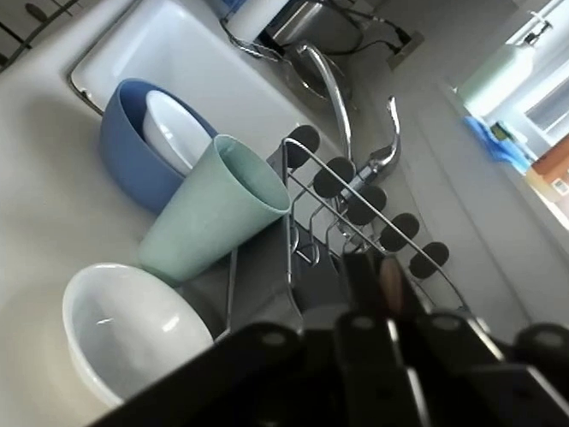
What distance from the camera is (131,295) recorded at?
462 mm

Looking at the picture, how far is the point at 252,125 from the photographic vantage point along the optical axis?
1.214 metres

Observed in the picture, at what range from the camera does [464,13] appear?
1.487 metres

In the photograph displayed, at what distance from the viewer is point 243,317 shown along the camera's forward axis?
483mm

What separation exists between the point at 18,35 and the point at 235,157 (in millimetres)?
1576

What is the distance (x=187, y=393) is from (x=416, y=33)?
1.645m

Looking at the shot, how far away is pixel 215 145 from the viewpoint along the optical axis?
50.3 cm

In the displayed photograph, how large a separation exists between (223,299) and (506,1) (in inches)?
42.19

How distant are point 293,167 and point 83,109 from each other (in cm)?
24.3

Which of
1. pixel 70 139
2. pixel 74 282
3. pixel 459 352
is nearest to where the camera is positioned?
pixel 459 352

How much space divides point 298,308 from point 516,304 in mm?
465

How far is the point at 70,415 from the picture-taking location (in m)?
0.378

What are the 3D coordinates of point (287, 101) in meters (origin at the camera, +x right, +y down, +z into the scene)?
(0.006, -0.224, 1.262)

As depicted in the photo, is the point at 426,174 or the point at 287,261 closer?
the point at 287,261

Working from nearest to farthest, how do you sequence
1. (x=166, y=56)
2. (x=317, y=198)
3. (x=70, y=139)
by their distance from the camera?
(x=70, y=139) < (x=317, y=198) < (x=166, y=56)

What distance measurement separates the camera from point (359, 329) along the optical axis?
12.5cm

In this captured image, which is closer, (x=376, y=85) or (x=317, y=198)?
(x=317, y=198)

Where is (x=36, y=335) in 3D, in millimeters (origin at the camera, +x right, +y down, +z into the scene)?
(-162, 80, 402)

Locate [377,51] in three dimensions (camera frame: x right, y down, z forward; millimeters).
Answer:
(241, -421, 1653)

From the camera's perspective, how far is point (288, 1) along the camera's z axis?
4.783ft

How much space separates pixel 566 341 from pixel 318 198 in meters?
0.631

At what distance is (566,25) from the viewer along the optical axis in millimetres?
1246

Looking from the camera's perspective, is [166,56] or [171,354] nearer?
[171,354]
